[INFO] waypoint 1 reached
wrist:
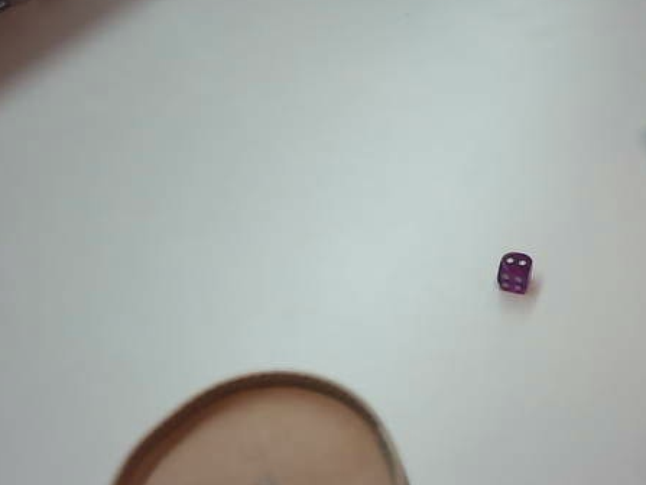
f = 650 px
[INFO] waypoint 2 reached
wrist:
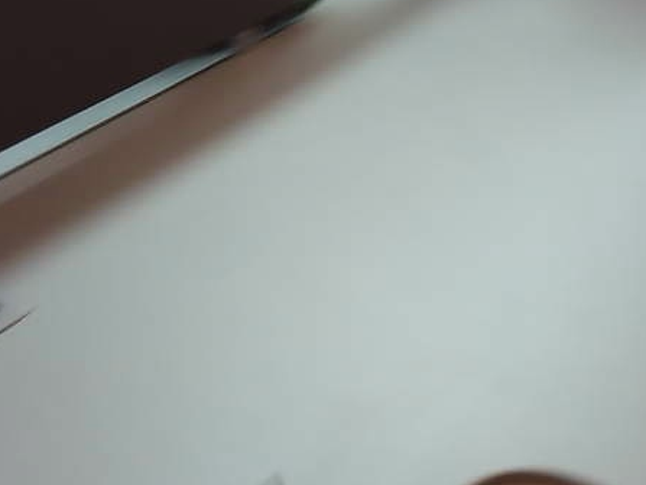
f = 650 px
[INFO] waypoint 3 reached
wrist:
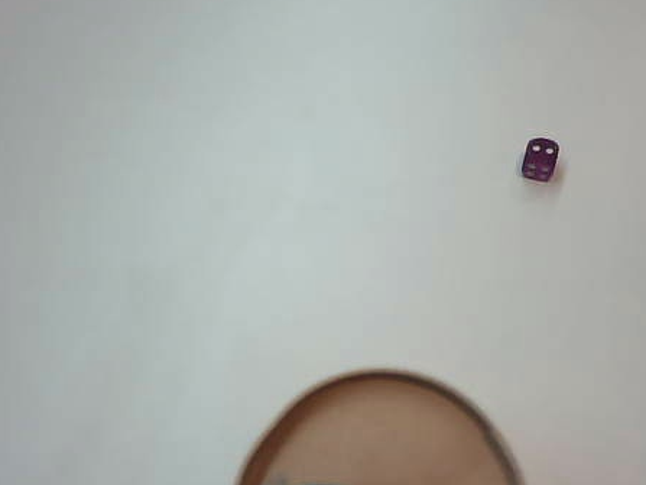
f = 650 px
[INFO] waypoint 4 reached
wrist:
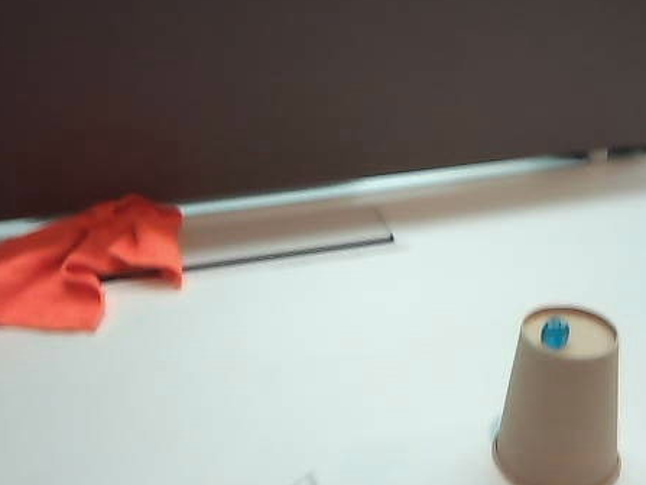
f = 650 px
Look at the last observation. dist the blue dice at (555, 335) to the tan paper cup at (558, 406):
3.8 cm.
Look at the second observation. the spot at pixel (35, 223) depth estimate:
43.2 cm.
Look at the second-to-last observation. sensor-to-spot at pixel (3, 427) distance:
22.7 cm.
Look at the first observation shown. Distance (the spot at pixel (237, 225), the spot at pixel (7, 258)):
10.7 cm.
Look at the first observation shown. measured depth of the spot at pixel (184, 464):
12.5 cm.
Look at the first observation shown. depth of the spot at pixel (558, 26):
41.4 cm.
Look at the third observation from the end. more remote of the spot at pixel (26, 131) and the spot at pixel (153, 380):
The spot at pixel (26, 131).
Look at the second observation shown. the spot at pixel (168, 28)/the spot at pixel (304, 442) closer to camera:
The spot at pixel (304, 442).
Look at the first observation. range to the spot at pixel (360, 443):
12.2 cm.
